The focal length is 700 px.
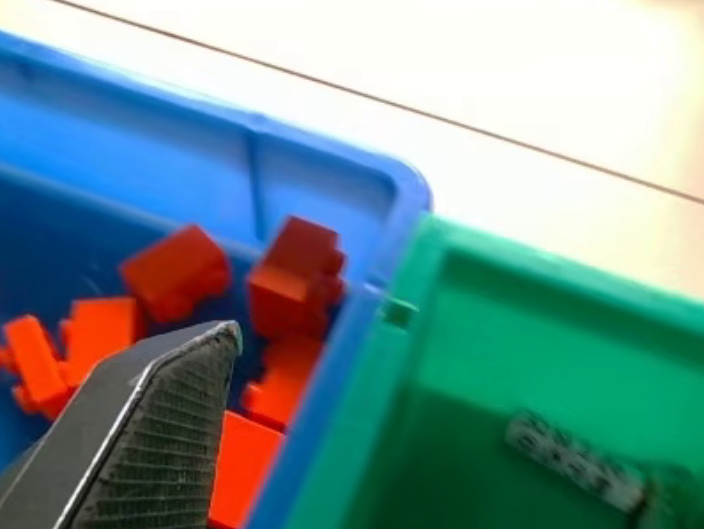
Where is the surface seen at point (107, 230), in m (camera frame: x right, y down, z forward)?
(-0.089, -0.012, 0.266)

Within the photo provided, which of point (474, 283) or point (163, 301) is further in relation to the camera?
point (163, 301)

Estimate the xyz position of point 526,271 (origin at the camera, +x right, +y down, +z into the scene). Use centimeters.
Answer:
(4.4, 0.2, 17.5)

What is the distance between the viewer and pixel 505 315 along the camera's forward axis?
0.19 m

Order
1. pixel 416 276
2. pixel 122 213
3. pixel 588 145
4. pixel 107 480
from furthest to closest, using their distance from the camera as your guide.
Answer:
pixel 588 145, pixel 122 213, pixel 416 276, pixel 107 480

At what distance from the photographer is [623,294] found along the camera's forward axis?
0.554 feet

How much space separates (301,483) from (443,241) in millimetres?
72

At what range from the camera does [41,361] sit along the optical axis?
0.711ft

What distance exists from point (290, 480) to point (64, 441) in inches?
3.62

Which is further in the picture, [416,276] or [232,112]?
[232,112]

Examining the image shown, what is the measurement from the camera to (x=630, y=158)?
1.062ft

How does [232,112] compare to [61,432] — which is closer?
[61,432]

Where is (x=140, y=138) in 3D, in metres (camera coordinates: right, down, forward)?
(-0.069, -0.041, 0.240)

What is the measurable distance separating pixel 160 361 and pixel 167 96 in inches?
6.31

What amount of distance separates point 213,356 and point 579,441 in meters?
0.15

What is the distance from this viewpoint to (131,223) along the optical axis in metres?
0.27

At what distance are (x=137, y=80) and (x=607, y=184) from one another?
20.3 cm

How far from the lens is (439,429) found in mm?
222

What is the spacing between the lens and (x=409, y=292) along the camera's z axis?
17.4 centimetres

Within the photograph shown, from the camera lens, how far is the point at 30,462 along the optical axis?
0.07 m

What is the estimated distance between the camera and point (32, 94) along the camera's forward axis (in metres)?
0.24

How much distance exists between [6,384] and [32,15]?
8.75 inches

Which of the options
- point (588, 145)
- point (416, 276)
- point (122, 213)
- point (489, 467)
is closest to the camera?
point (416, 276)
